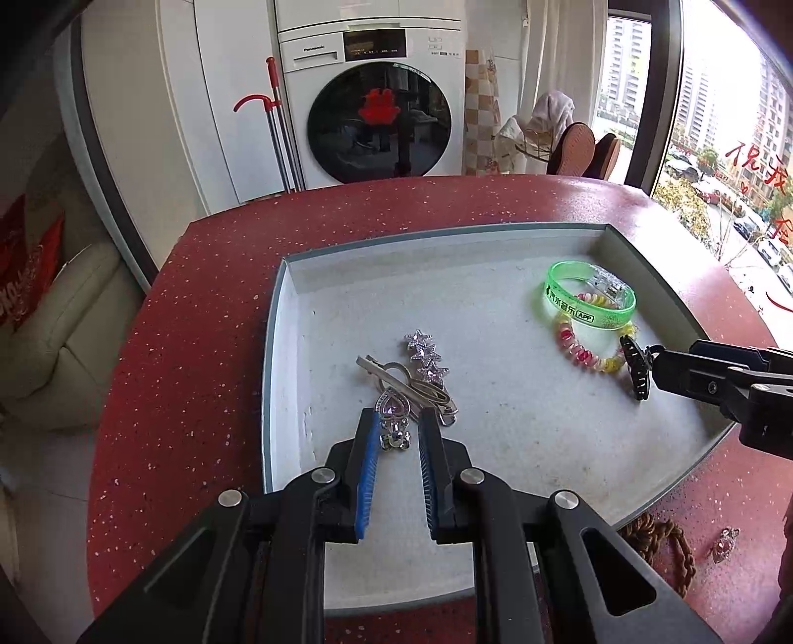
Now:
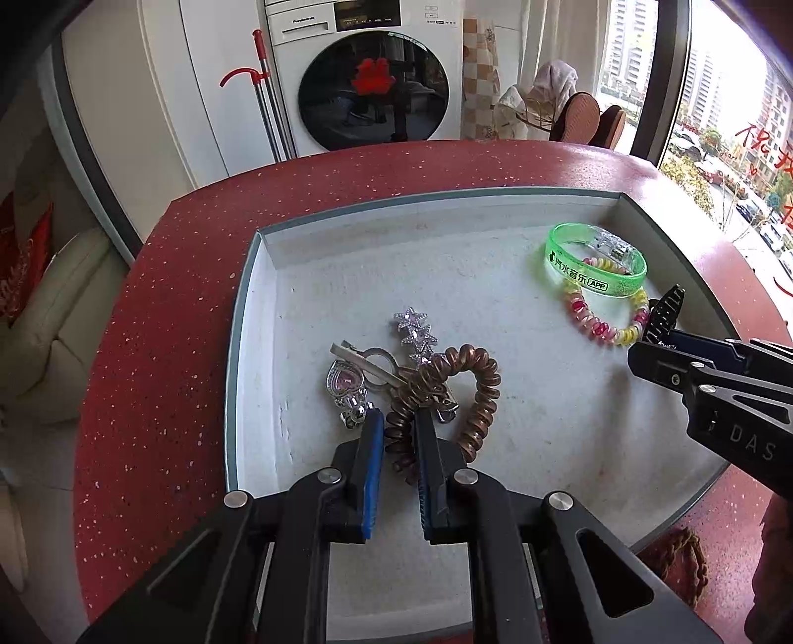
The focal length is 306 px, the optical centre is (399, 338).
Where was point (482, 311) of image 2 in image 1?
[479, 333]
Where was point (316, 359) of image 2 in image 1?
[336, 372]
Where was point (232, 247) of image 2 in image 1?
[254, 271]
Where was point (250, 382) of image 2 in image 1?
[280, 388]
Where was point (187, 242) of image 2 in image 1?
[209, 264]
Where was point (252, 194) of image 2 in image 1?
[270, 222]
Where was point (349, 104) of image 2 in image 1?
[356, 133]
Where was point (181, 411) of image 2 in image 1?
[208, 416]
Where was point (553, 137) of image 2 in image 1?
[550, 169]
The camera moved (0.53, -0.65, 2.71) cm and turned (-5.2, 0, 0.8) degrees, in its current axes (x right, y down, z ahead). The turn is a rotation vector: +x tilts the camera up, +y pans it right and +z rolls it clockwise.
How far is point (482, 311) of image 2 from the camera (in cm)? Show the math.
Same point in image 1: (479, 333)
Lens distortion: small
Without the rotation = (479, 333) rotated by (5.2, 0, -0.8) degrees = (479, 304)
Shift in y = 304 − 311 = -7 px, too small to triangulate
Depth ≈ 16.3 cm
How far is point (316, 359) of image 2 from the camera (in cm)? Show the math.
Same point in image 1: (336, 372)
Lens distortion: small
Without the rotation = (336, 372) rotated by (5.2, 0, -0.8) degrees = (337, 345)
Shift in x = 337 − 316 = 21 px
Pixels from centre = 337 − 399 = -62 px
Depth = (focal length × move right − pixels from centre × move ahead) / shift = (306 × 0.53 − (-62) × 2.71) / 21 = (162.18 − (-168.02)) / 21 = 330.2 / 21 = 15.7 cm
